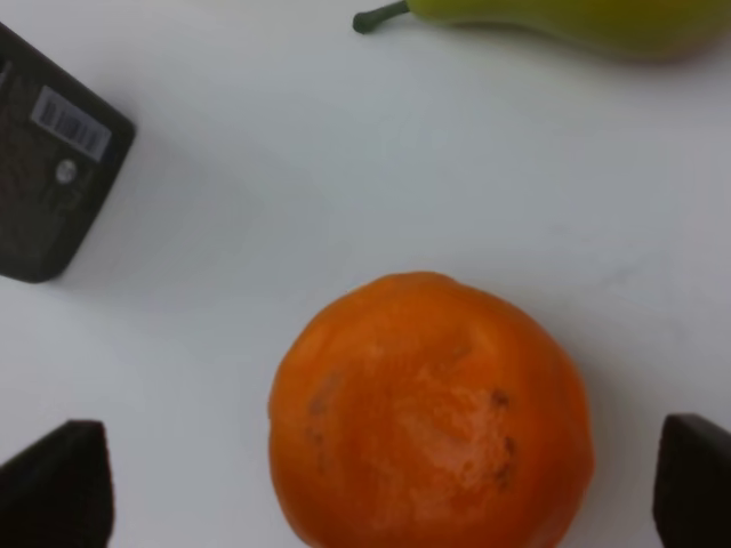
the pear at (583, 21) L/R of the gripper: Right.
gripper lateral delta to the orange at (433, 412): 0.01 m to the right.
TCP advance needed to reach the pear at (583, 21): 0.07 m.
